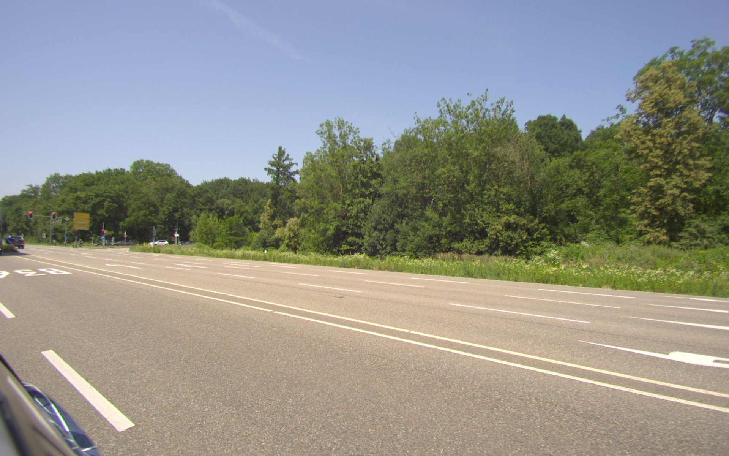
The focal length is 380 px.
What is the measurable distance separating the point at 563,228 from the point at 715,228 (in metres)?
8.98

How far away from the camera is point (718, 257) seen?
2165 cm

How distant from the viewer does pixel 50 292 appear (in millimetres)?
10394

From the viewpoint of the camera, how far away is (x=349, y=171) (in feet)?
138

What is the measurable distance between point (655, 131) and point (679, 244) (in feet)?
25.1

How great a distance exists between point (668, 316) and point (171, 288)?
13.1 m

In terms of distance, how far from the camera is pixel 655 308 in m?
10.3

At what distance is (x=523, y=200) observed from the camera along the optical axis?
110 ft

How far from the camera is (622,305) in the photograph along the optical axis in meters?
10.7

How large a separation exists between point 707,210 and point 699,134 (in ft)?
28.6

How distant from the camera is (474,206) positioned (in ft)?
105

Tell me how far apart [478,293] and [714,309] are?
6.20 metres

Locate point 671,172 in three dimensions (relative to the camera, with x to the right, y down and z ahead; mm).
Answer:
(21403, -3624, 25906)

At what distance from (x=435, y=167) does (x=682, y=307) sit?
26.6m

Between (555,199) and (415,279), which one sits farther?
(555,199)

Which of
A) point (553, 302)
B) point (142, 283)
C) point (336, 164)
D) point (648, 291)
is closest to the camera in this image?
point (553, 302)

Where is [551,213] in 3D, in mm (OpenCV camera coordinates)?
(15281, -1014, 30138)

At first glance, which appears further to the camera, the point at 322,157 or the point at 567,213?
the point at 322,157

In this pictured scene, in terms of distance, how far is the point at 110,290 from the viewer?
1074 cm

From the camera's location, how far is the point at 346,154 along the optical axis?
39.7 meters

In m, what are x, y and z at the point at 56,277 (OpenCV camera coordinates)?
(-11.63, 1.89, 14.57)

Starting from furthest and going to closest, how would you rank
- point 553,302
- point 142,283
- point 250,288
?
point 142,283 → point 250,288 → point 553,302

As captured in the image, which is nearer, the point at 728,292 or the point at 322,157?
the point at 728,292
